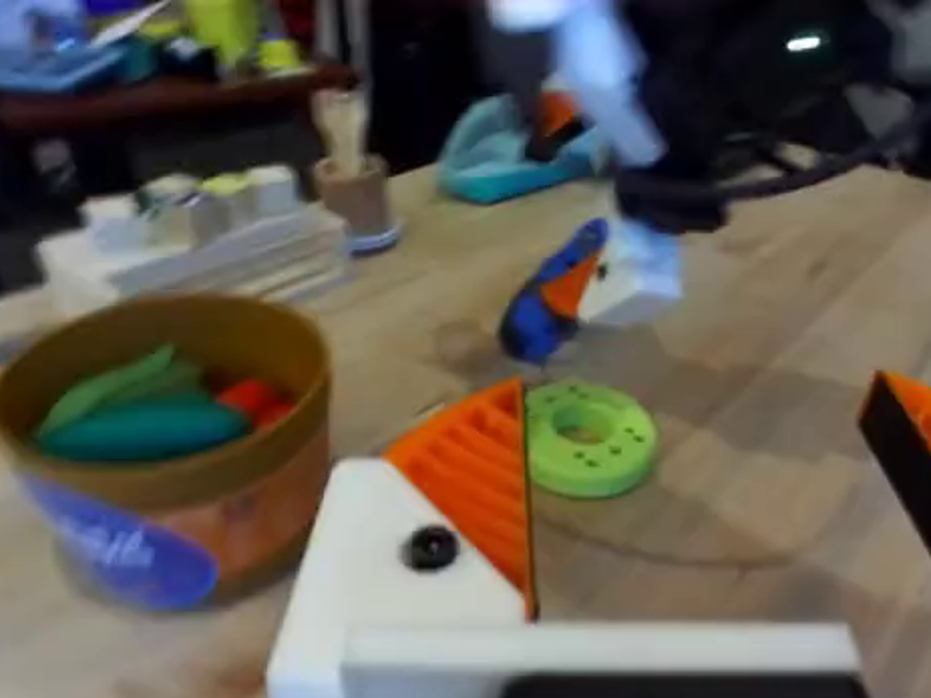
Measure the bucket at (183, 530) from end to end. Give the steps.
Actual size ≈ 15.0 cm
Endpoints: (158, 298), (158, 608)
Size in the image = 608 − 298 = 310 px
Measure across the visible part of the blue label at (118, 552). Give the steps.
Actual size ≈ 7.0 cm
Endpoints: (49, 520), (208, 594)
Size in the image = √((208 − 49)² + (594 − 520)²) = 175 px
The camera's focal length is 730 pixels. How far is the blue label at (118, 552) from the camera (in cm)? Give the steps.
Depth = focal length × actual size ÷ size in the image = 730 × 7.0 ÷ 175 = 29.2 cm
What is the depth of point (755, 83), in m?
0.310
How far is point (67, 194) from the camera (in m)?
2.713
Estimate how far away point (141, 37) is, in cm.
142.0
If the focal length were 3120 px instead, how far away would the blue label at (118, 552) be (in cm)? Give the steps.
Depth = focal length × actual size ÷ size in the image = 3120 × 7.0 ÷ 175 = 124.8 cm
